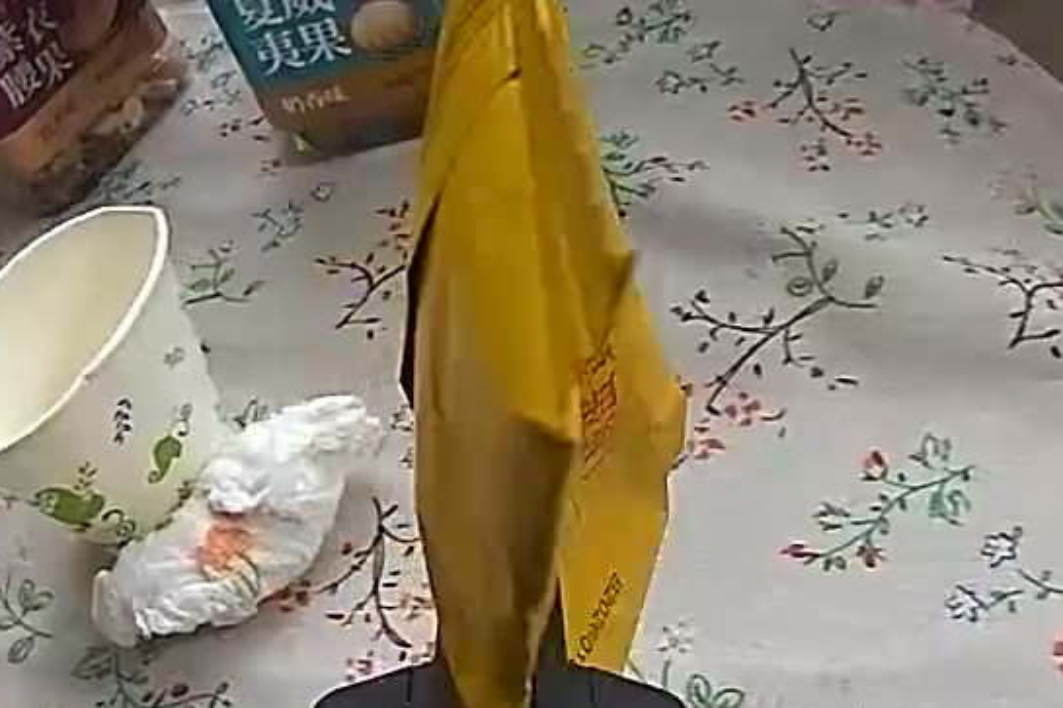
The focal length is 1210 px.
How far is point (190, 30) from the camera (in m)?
0.515
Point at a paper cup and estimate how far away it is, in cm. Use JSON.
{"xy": [78, 394], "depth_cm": 27.6}
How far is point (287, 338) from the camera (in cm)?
37.7
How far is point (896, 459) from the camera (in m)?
0.301
